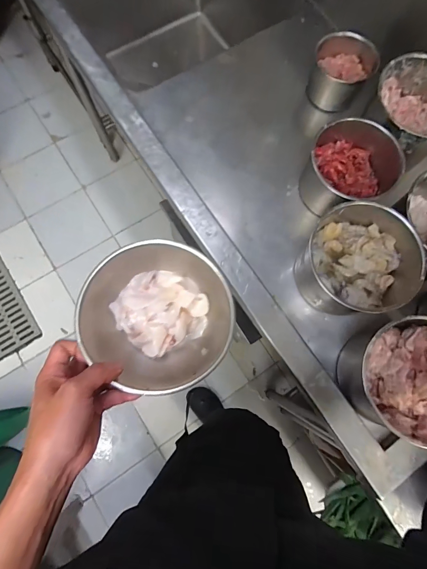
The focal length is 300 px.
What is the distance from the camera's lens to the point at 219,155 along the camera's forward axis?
62.1 centimetres

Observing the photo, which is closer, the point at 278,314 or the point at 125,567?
the point at 125,567

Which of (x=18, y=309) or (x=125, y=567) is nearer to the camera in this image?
(x=125, y=567)

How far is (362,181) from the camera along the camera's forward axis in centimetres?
57.2

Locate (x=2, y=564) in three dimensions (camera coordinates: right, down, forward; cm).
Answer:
(-16.3, 21.7, 23.4)

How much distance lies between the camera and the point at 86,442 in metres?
0.28

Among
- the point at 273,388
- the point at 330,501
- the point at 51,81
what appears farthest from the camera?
the point at 51,81

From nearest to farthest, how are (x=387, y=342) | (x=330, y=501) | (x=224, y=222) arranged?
(x=387, y=342) < (x=224, y=222) < (x=330, y=501)

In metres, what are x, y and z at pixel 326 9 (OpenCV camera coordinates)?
(0.253, -0.620, 0.681)

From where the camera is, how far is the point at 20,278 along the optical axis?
1390mm

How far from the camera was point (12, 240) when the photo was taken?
142.3 cm

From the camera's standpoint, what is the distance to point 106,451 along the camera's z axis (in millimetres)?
1254

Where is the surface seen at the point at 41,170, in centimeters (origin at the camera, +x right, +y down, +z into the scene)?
(-81.4, -53.9, 143.5)

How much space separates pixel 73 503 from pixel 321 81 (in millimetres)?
1590

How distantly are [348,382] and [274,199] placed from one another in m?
0.36

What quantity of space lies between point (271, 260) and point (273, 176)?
0.17 m

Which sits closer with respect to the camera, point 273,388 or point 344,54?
point 344,54

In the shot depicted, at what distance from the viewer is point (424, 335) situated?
1.358ft

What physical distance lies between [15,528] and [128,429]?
3.717ft

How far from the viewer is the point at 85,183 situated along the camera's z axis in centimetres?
150.0

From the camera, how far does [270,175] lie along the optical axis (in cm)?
61.5

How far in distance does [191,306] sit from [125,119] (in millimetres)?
439

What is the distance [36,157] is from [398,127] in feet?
4.99
